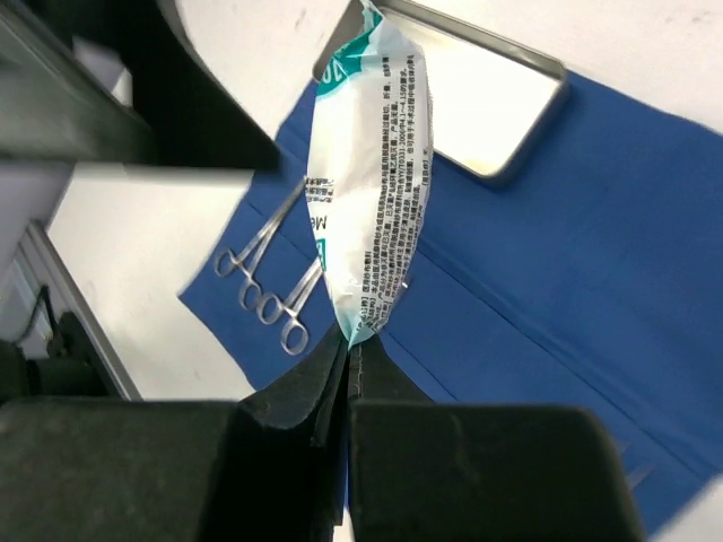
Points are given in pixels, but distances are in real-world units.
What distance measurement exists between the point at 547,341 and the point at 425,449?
28.6cm

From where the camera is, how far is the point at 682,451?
25.0cm

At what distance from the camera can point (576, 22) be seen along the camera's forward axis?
0.305 meters

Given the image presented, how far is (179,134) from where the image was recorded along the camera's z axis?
196 mm

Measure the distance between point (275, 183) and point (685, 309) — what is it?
34.3cm

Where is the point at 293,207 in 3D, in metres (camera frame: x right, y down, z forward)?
(-0.072, -0.058, 0.415)

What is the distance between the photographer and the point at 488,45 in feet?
1.097

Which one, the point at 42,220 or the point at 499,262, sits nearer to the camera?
the point at 499,262

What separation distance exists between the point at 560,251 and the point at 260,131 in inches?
8.20

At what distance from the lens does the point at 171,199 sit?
51.3 centimetres

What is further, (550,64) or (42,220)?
(42,220)

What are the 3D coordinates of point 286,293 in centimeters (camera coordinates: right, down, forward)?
(-7.7, 2.2, 40.8)

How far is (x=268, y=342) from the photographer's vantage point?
0.413 m

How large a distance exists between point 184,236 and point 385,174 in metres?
0.434

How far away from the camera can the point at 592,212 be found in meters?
0.287

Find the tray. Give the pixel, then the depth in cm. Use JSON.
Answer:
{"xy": [487, 101], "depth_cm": 33.1}

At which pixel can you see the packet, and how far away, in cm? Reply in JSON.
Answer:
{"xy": [377, 181], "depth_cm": 11.4}

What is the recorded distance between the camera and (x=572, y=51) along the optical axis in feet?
1.000

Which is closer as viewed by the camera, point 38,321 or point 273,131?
point 273,131
